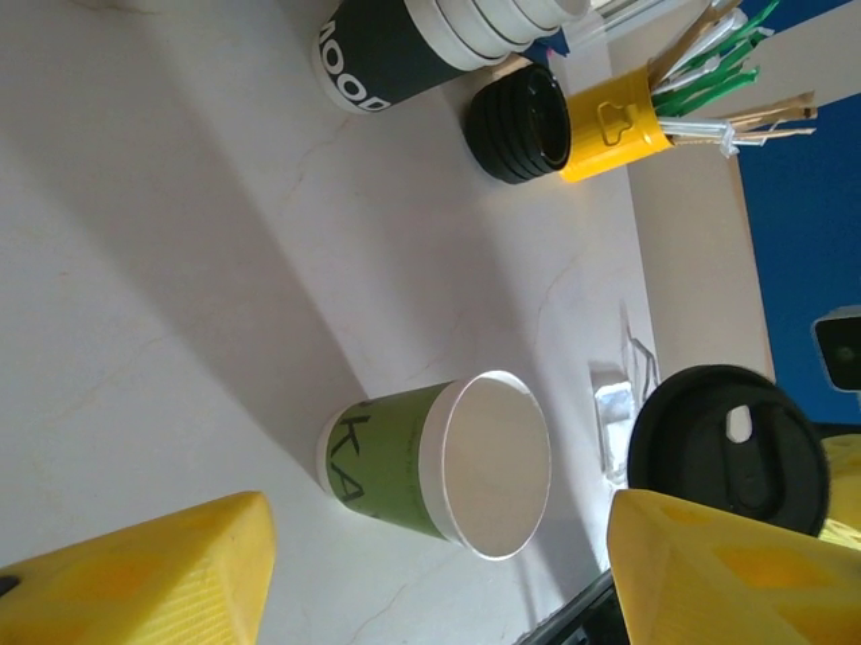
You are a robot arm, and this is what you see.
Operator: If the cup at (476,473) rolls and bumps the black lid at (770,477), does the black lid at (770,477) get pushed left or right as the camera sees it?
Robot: right
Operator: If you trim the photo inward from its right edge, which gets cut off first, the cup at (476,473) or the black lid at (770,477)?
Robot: the black lid
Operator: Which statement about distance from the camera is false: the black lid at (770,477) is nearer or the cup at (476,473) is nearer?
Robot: the cup is nearer
